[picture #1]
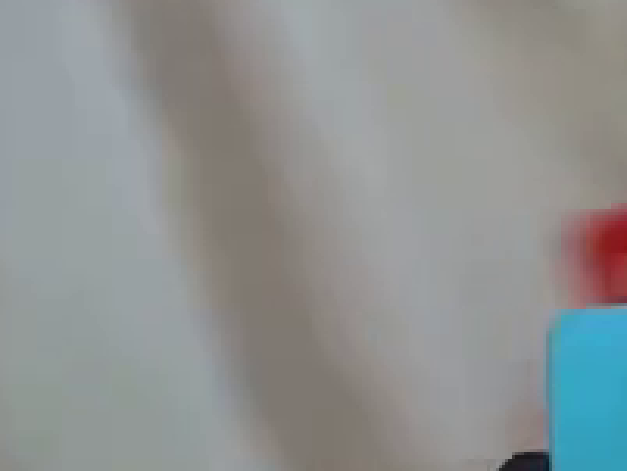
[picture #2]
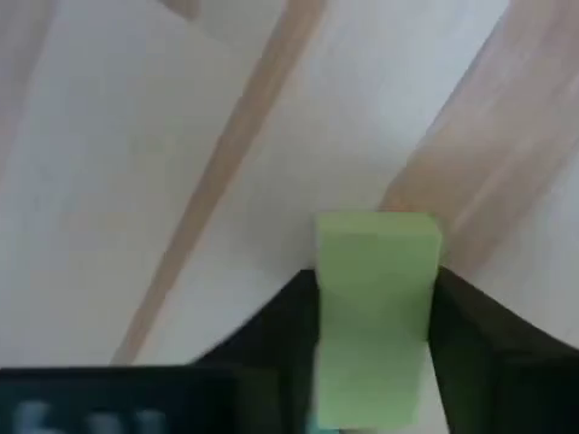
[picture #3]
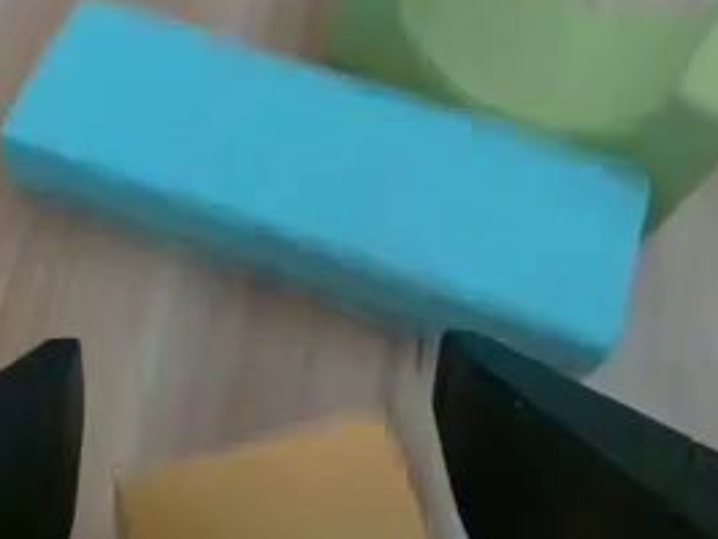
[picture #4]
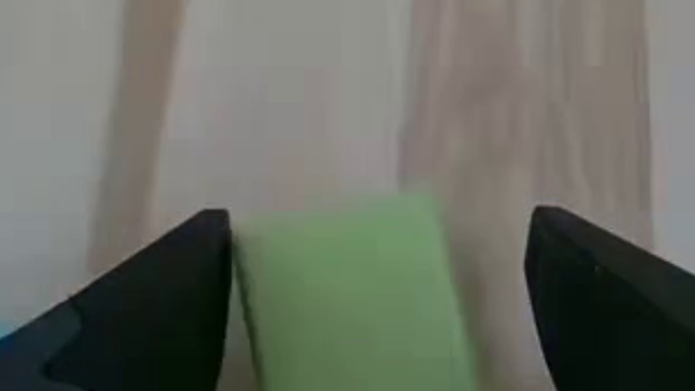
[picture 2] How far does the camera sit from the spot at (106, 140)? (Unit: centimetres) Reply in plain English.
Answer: 8.6cm.
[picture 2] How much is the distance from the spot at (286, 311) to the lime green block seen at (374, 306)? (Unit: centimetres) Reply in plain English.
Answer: Roughly 2.2cm in a straight line.
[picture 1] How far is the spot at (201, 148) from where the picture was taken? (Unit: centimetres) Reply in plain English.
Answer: It's roughly 27.8cm from the lens.
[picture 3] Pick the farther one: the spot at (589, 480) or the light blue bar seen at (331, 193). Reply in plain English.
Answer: The light blue bar seen at (331, 193) is more distant.
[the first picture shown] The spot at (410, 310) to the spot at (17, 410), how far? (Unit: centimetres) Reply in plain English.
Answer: It's about 8.8cm.
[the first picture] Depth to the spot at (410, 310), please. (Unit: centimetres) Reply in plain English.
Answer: That's 24.6cm.
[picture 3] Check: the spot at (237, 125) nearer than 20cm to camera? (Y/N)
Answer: Y
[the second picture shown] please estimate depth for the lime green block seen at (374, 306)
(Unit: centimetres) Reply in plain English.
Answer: I'd estimate 8.7cm.
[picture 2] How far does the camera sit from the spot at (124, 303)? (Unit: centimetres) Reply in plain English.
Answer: Roughly 9.4cm from the viewpoint.
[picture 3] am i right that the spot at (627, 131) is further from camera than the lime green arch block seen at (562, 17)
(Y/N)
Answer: N
